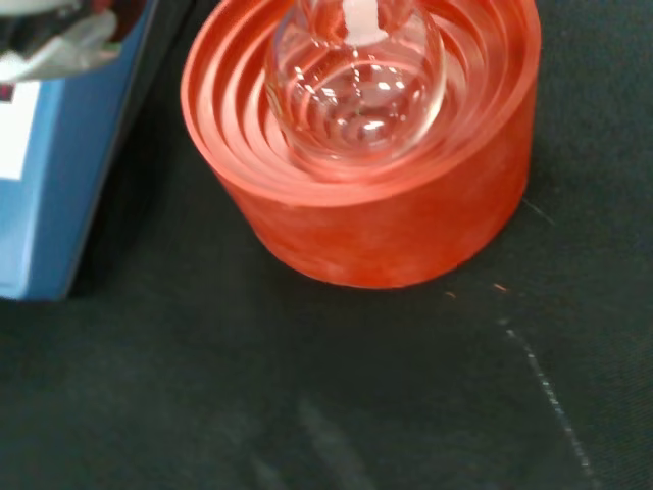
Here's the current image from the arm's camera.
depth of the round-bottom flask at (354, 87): 16.3 cm
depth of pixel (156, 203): 21.7 cm
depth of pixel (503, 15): 16.1 cm
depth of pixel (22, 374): 19.6 cm
